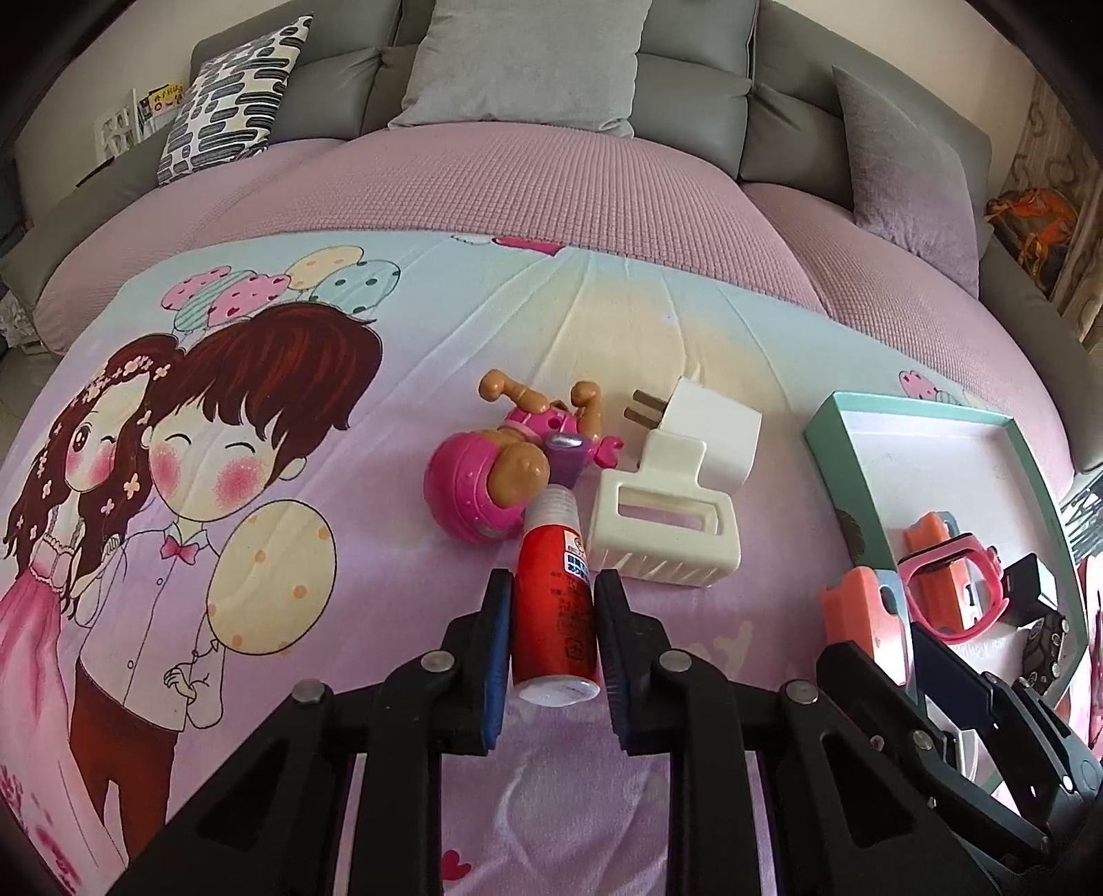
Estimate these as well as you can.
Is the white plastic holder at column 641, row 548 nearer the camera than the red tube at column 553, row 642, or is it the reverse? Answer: The red tube.
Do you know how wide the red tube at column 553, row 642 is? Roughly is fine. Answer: 2 cm.
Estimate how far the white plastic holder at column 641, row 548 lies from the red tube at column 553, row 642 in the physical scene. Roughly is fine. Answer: 4 cm.
